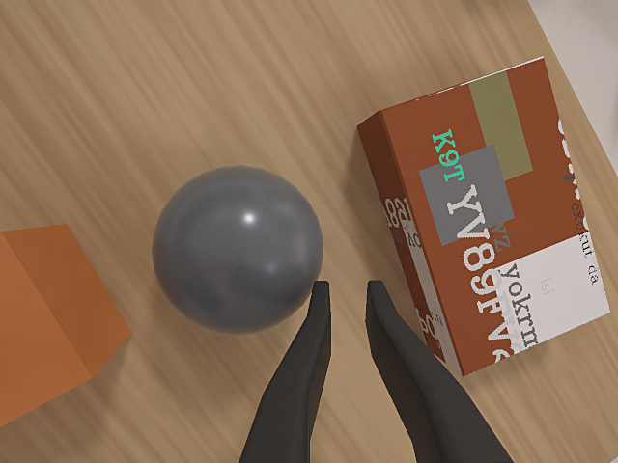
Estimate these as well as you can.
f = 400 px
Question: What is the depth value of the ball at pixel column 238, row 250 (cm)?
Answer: Looks like 10.7 cm.

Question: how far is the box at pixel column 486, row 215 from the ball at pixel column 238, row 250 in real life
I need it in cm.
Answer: Just about 9.4 cm.

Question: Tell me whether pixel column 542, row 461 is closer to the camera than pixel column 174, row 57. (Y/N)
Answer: N.

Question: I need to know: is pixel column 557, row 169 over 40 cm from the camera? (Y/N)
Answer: N.

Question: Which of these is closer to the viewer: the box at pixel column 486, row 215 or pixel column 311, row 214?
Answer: It's pixel column 311, row 214.

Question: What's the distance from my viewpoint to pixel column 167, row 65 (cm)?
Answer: Roughly 15.4 cm from the viewpoint.

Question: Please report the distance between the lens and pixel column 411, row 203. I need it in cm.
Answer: Depth: 14.1 cm.

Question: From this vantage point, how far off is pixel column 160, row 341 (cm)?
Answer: The depth is 16.1 cm.

